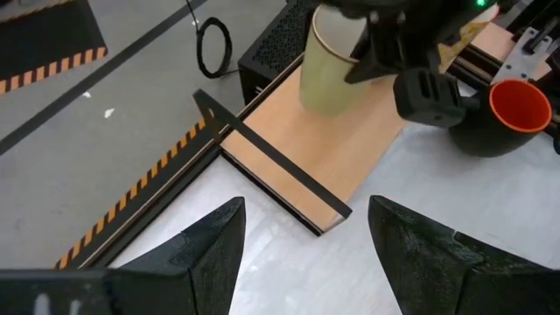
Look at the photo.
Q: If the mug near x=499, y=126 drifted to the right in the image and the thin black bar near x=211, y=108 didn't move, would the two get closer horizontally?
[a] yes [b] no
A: [b] no
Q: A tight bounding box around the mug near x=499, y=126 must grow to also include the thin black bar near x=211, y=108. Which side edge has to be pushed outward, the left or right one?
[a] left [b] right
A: [a] left
